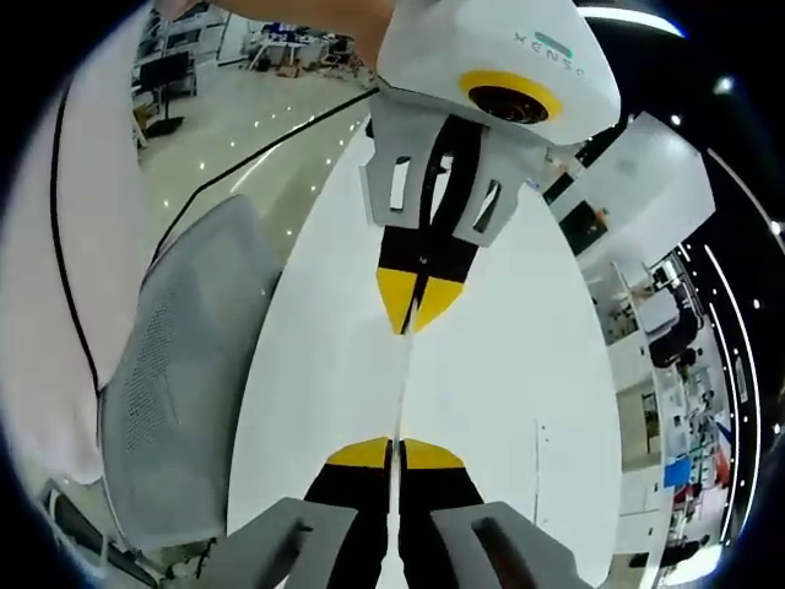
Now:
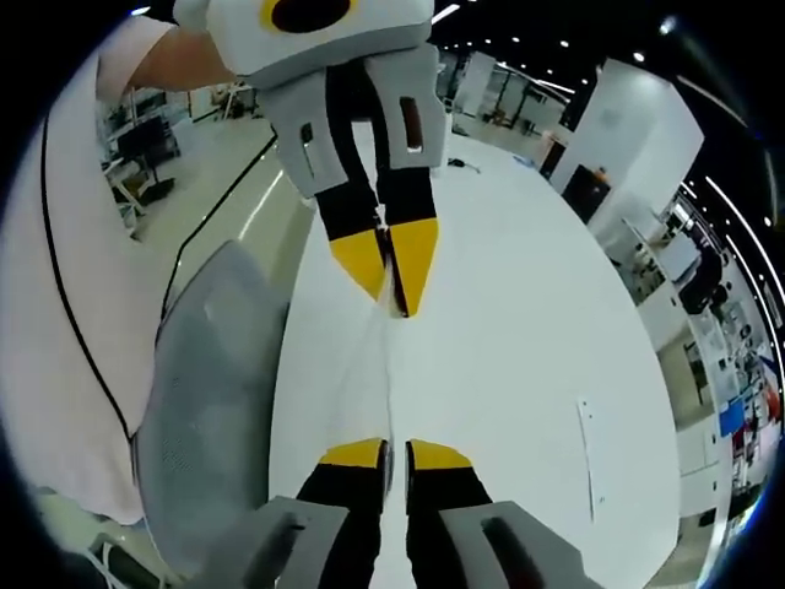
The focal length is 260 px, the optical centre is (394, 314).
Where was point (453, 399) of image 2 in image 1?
[425, 399]
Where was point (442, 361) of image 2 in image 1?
[420, 360]
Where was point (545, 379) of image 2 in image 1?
[511, 397]
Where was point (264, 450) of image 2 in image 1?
[230, 419]
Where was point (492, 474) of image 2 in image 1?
hidden
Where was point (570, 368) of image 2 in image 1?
[536, 392]
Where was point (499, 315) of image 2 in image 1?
[481, 327]
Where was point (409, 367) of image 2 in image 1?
[388, 359]
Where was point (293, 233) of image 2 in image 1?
[287, 198]
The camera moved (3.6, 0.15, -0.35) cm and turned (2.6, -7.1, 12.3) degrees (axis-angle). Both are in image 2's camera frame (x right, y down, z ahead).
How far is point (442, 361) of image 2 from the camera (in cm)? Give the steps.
Same point in image 1: (420, 360)
Lens distortion: small
With the camera's turn undone = (420, 360) rotated by (-2.6, 7.1, -12.3) degrees = (464, 363)
Parallax in x = 464 − 442 = 22 px
Pixels from centre = 464 − 394 = 70 px
Depth = (focal length × move right − pixels from centre × move ahead) ÷ parallax = (260 × 3.6 − 70 × (-0.35)) ÷ 22 = (936 − (-24.5)) ÷ 22 = 960.5 ÷ 22 = 43.7 cm
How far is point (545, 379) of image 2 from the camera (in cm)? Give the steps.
Same point in image 1: (511, 397)
Lens distortion: too large to triangulate
Depth by eye ≈ 44.7 cm
